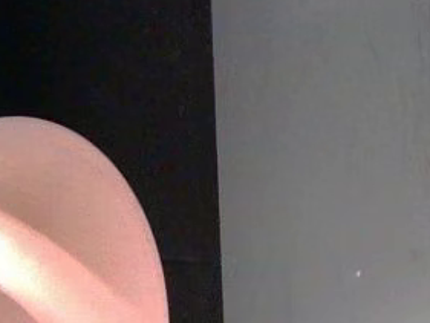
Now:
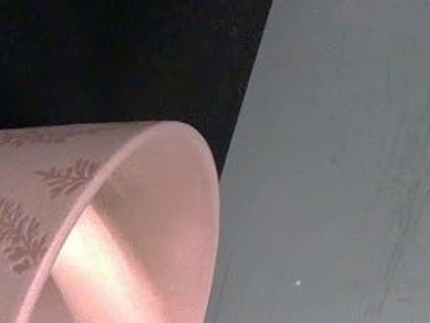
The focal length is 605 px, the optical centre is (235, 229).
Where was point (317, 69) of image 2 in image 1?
[305, 67]
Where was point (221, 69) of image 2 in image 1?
[170, 90]
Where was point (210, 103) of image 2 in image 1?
[170, 123]
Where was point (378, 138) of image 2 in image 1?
[385, 107]
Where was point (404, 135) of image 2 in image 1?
[409, 94]
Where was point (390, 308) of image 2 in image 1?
out of view
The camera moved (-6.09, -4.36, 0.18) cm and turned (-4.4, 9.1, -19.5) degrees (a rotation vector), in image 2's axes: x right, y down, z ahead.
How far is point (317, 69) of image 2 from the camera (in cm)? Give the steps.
In image 1: (305, 67)
Lens distortion: small
Without the rotation = (305, 67) rotated by (4.4, -9.1, 19.5) degrees = (269, 36)
Shift in x = 269 - 317 = -48 px
Pixels from centre = 269 - 235 = 34 px
Depth = (focal length * move right - pixels from centre * move ahead) / shift = (605 * (-6.09) - 34 * 0.18) / (-48) = (-3684.45 - 6.12) / (-48) = -3690.57 / (-48) = 76.9 cm
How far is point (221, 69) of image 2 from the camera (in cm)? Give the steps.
In image 1: (170, 90)
Lens distortion: small
Without the rotation = (170, 90) rotated by (4.4, -9.1, 19.5) degrees = (131, 6)
Shift in x = 131 - 221 = -90 px
Pixels from centre = 131 - 235 = -104 px
Depth = (focal length * move right - pixels from centre * move ahead) / shift = (605 * (-6.09) - (-104) * 0.18) / (-90) = (-3684.45 - (-18.72)) / (-90) = -3665.73 / (-90) = 40.7 cm
